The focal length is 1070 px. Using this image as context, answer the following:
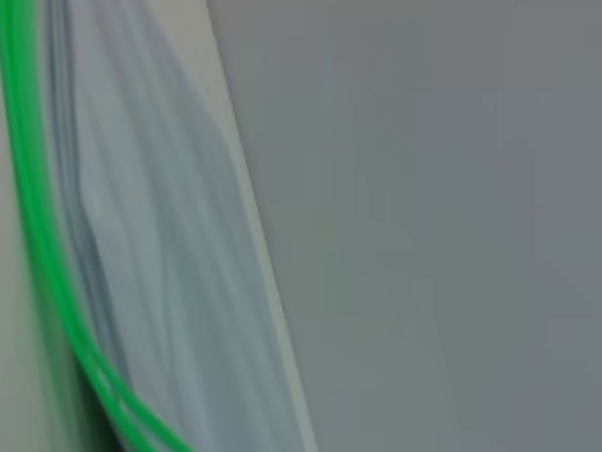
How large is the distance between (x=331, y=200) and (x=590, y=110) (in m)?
0.119

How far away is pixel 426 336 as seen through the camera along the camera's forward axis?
18.48 inches

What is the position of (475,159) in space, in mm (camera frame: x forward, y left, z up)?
(489, -78, 29)

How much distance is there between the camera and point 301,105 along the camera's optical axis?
517 millimetres

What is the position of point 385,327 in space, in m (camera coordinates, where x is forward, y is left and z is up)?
(0.475, -0.037, -0.045)

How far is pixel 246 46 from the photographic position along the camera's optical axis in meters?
0.532

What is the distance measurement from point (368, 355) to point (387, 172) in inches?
3.39

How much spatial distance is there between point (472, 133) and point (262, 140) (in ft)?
0.321

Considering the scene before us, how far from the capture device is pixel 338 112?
51.2 cm

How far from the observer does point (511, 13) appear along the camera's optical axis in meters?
0.506

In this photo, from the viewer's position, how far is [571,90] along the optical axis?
0.489 m

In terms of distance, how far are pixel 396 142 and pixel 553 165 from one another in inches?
2.75

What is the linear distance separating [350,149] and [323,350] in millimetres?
96

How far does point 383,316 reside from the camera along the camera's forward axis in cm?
47.6

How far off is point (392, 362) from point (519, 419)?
0.190ft

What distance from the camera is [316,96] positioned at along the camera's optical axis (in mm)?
516

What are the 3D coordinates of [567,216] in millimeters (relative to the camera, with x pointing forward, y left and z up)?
(473, -114, 4)

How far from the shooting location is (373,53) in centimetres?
51.6
